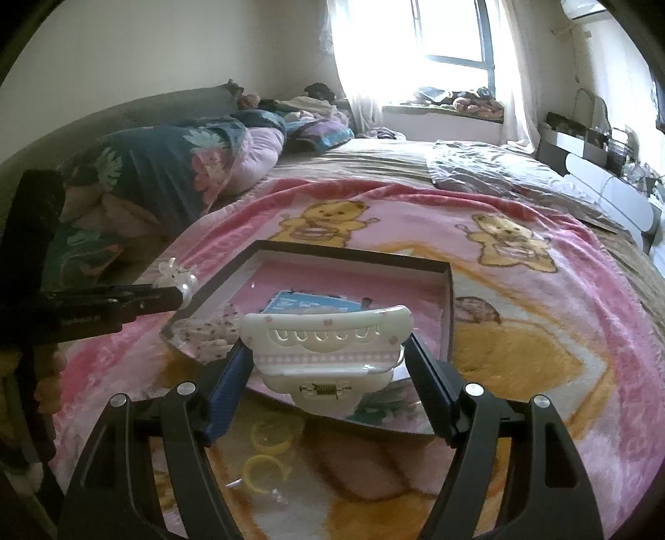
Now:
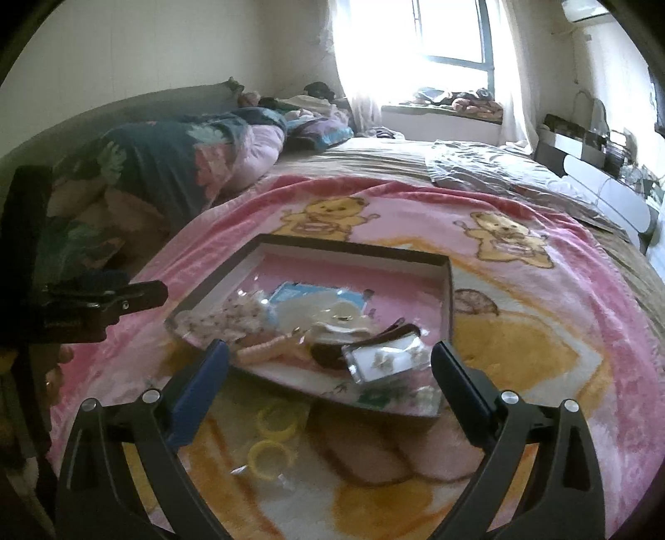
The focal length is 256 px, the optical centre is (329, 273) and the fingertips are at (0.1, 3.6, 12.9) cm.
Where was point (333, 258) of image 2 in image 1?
[331, 265]
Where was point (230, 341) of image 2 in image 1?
[225, 352]
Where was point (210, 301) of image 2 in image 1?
[207, 309]
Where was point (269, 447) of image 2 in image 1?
[263, 461]
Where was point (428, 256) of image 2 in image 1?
[429, 262]
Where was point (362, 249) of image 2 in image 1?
[360, 255]
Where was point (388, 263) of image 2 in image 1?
[388, 269]
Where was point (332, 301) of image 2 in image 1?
[329, 310]
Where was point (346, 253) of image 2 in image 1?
[344, 259]
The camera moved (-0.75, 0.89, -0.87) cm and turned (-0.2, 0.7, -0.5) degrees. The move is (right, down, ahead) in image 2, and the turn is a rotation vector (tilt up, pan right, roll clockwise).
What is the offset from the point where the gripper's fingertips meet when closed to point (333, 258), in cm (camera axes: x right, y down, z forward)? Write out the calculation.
Match in image 1: (331, 265)
Lens distortion: small
Corrected for the turn = (331, 265) rotated by (0.2, -0.7, 0.5) degrees = (328, 264)
Shift in y = 264 - 258 = 6 px, too small to triangulate
Depth by eye: about 38.2 cm
Right of the camera = (x - centre x) * depth / focal length = (333 - 329) * 38.2 / 256 = 0.6 cm
Down from the camera = (y - centre y) * depth / focal length = (258 - 273) * 38.2 / 256 = -2.2 cm
Offset = (right, down, depth) - fingertips = (0.6, -2.2, 38.2) - (0.1, 3.6, 12.9) = (0.5, -5.8, 25.3) cm
Is that point where the fingertips would close? no
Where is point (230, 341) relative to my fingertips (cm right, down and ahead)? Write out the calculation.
Match in image 1: (225, 352)
Lens distortion: too large to triangulate
Depth by eye: about 22.8 cm
Right of the camera: about -9.6 cm
Down from the camera: about 6.6 cm
Offset = (right, down, depth) - fingertips = (-9.6, 6.6, 22.8) - (0.1, 3.6, 12.9) = (-9.7, 3.0, 9.9) cm
Is that point where the fingertips would close? no
